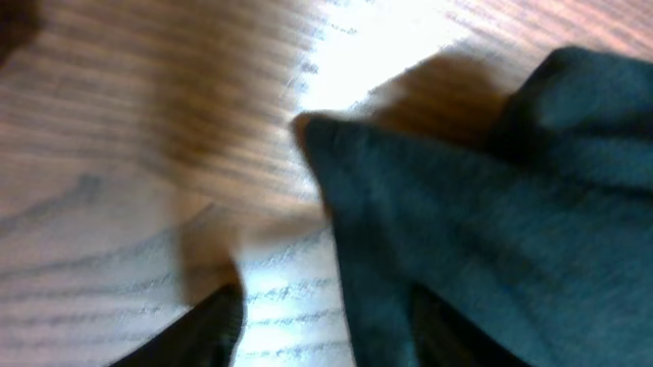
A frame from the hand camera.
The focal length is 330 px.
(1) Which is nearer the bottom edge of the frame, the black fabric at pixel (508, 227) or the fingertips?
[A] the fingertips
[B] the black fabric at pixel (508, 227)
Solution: A
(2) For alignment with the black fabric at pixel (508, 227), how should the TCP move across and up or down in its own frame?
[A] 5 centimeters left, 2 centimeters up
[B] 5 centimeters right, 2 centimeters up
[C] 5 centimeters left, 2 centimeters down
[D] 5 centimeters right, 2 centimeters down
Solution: B
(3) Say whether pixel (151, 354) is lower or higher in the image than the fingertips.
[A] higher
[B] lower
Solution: B
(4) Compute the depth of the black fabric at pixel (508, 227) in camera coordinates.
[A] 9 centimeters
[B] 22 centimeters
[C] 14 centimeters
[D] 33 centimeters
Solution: A
